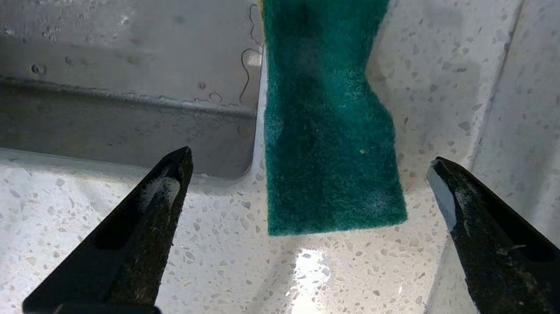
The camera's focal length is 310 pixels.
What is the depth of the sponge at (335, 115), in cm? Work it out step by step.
Physical size ≈ 5.2 cm
Opposite edges: (264, 118), (389, 113)
Size in the image = sqrt((389 - 264)^2 + (118 - 113)^2) = 125 px
Depth = focal length * physical size / size in the image = 310 * 5.2 / 125 = 12.9 cm
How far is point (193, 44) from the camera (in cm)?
32.8
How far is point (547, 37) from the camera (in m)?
0.116
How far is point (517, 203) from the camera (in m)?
0.117
